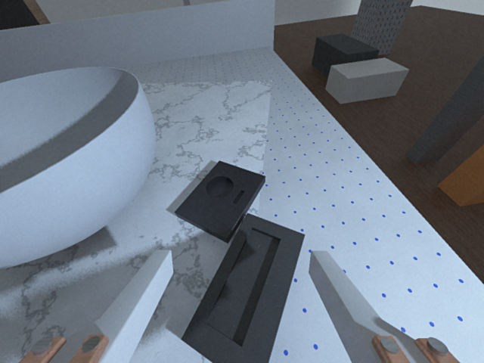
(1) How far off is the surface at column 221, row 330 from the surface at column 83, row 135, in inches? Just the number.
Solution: 11
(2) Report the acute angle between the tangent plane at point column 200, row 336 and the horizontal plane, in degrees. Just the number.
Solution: 0
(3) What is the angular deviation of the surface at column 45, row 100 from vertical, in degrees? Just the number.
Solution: 7
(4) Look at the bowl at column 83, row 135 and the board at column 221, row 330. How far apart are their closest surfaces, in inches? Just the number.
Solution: 4
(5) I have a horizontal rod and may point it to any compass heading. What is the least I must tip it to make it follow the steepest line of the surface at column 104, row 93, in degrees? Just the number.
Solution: 82
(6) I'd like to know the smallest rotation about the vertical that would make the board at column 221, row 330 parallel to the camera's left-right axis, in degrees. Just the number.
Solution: 64
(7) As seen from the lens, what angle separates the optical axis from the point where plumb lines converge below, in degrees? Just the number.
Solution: 41
